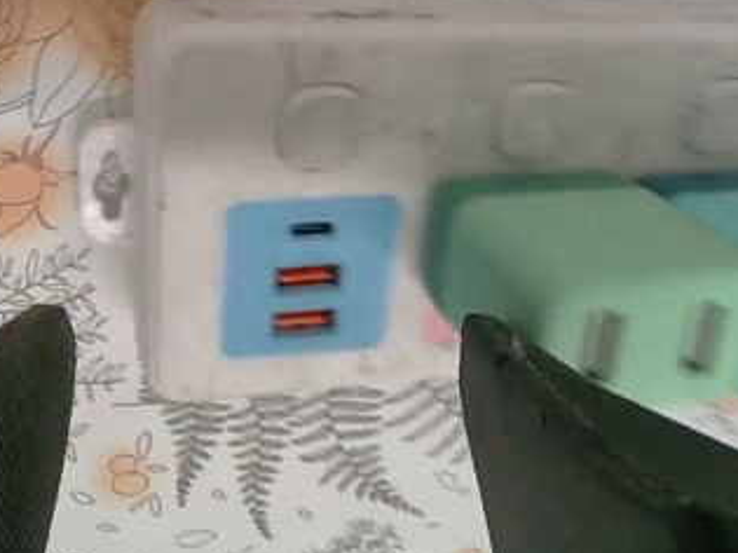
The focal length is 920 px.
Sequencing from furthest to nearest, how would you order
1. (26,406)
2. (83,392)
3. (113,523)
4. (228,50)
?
(113,523) → (83,392) → (228,50) → (26,406)

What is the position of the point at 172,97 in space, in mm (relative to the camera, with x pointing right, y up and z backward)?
(-34, 30, -152)

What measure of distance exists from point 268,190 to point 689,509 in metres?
0.107

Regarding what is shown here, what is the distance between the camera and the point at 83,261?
19.4 centimetres

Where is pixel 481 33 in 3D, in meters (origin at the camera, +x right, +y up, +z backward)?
(0.020, 0.043, -0.165)

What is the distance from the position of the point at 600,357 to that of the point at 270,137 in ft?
0.216

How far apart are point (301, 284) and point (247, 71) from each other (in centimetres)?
4.5

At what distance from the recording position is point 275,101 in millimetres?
158

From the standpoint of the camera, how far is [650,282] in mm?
144

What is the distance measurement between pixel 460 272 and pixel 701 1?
90mm

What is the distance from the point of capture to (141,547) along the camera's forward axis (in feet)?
0.786

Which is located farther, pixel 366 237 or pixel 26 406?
pixel 366 237

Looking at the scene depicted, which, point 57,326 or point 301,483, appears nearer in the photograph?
point 57,326

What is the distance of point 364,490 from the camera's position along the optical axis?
0.254 metres

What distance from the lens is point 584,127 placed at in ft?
0.596

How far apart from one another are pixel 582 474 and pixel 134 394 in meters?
0.144

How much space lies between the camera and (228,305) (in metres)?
0.175

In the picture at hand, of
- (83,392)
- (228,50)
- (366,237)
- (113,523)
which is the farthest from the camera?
(113,523)

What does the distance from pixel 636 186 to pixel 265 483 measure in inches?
4.85

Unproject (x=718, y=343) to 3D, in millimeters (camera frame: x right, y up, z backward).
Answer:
(55, -10, -154)

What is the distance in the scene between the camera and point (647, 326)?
14.7 centimetres

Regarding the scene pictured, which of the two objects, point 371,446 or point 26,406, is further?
point 371,446

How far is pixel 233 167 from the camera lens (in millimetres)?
162
